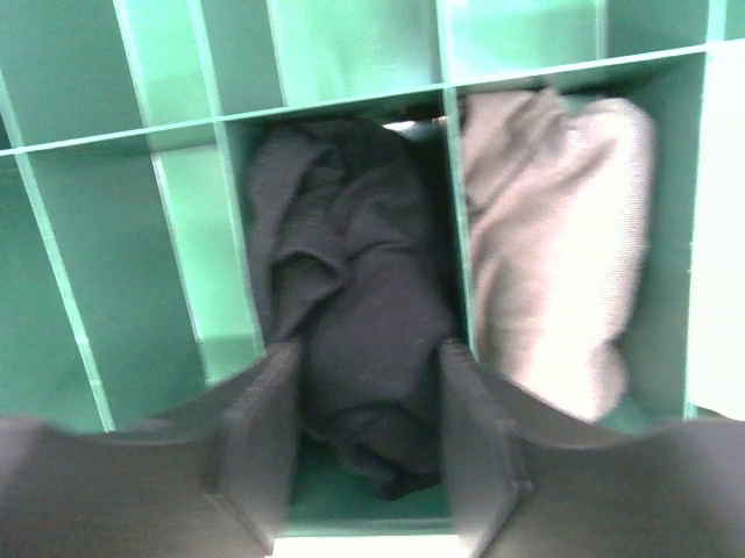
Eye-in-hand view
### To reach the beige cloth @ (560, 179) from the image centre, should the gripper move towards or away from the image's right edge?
towards

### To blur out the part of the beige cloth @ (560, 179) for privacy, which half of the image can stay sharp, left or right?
left

